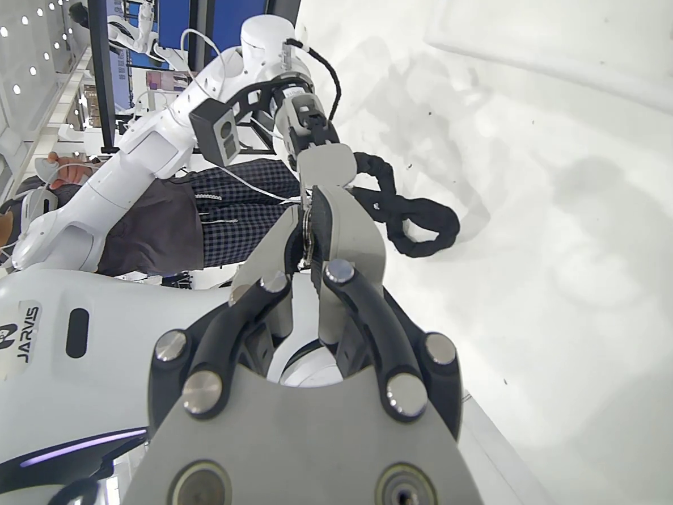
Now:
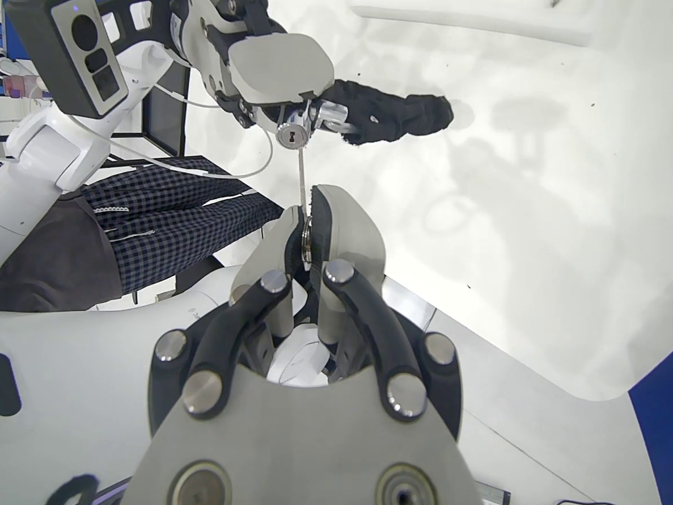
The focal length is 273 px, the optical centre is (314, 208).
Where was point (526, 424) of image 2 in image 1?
out of view
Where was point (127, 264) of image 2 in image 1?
[211, 244]
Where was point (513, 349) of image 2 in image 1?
[540, 469]
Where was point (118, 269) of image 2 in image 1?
[204, 247]
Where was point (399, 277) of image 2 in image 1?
hidden
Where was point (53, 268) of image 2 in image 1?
[157, 236]
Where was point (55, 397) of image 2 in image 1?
[110, 355]
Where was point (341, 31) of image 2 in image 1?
[418, 65]
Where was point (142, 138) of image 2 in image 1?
[251, 130]
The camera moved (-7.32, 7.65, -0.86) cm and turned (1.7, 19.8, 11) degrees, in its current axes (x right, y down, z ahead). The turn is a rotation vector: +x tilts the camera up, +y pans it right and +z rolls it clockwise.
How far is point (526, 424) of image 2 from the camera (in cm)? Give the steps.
Match in image 1: out of view, so can't triangulate
Estimated depth ≈ 96.0 cm
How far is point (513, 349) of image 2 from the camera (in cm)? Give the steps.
Match in image 1: (540, 469)
Lens distortion: too large to triangulate
Estimated depth ≈ 38.7 cm
